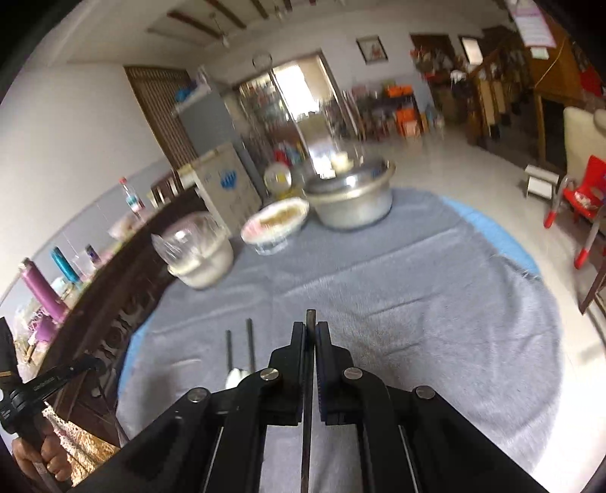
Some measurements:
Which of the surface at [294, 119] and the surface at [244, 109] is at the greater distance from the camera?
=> the surface at [294, 119]
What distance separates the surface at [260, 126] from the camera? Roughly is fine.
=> ~3.9 m
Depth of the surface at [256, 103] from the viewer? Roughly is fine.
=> ~3.9 m
